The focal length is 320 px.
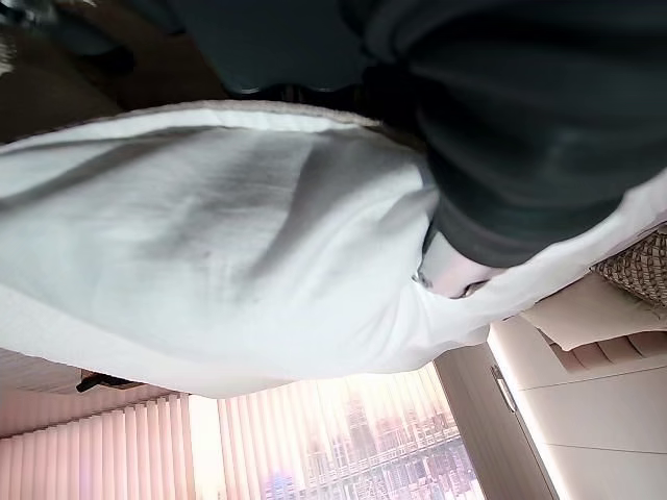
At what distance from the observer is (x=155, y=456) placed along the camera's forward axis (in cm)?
193.1

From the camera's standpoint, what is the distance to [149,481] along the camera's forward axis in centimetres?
185.1

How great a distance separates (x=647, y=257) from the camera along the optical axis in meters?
0.945

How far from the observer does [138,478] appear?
72.93 inches
